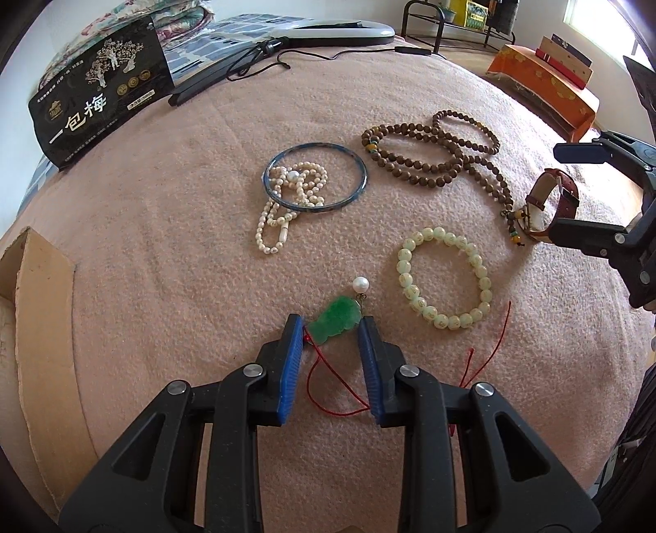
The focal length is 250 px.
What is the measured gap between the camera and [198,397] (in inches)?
2.50

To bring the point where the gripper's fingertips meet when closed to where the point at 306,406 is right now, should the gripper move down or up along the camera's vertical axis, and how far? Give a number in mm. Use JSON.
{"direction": "down", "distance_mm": 35}

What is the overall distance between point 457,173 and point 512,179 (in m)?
0.06

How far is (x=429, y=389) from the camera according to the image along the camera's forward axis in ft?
0.21

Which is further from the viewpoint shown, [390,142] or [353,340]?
[390,142]

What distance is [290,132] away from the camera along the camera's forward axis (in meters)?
0.19

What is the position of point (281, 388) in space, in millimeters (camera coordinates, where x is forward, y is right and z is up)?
(69, -14, -39)

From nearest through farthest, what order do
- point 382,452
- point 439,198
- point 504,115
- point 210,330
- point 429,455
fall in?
point 429,455, point 382,452, point 210,330, point 439,198, point 504,115

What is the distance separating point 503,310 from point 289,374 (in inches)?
4.93

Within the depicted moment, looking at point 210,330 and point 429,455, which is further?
point 210,330

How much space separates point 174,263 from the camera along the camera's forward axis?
13.8 cm

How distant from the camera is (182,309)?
125mm

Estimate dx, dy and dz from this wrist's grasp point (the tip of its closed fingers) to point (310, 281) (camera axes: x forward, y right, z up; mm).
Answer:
(2, -9, 23)

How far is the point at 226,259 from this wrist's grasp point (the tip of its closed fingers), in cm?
6.9

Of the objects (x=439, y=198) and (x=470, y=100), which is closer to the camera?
(x=439, y=198)

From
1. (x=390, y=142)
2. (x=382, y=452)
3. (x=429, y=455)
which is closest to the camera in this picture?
(x=429, y=455)

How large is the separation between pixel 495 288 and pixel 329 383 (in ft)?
0.36

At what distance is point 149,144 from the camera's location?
20.4 cm

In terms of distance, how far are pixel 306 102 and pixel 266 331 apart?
0.703 ft

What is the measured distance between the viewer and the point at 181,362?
0.365 ft

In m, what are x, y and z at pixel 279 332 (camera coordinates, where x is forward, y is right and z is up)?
(0.120, -0.024, -0.037)

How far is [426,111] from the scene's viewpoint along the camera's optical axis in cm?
21.0

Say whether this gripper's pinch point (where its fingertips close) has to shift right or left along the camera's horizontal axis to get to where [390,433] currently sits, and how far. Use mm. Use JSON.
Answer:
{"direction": "right", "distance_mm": 30}

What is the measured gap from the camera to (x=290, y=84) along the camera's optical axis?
0.788ft

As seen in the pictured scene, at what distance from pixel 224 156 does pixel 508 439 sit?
235 mm

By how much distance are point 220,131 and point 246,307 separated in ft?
0.56

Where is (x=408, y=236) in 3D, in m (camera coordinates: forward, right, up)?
(0.144, 0.047, 0.013)
